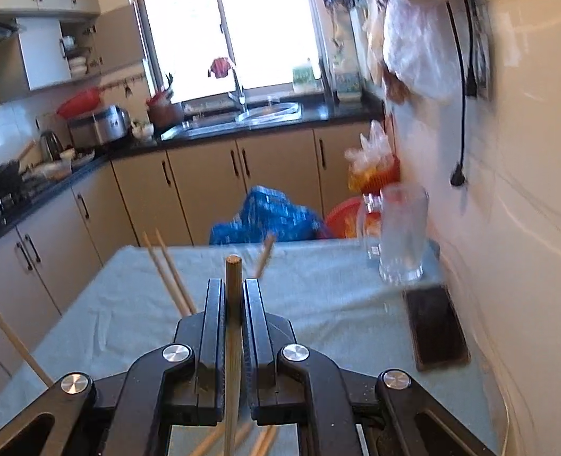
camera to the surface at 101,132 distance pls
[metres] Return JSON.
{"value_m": 1.48}
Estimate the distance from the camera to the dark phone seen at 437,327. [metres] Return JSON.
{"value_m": 0.42}
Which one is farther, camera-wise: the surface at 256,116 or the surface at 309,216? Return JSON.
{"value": "surface at 256,116"}
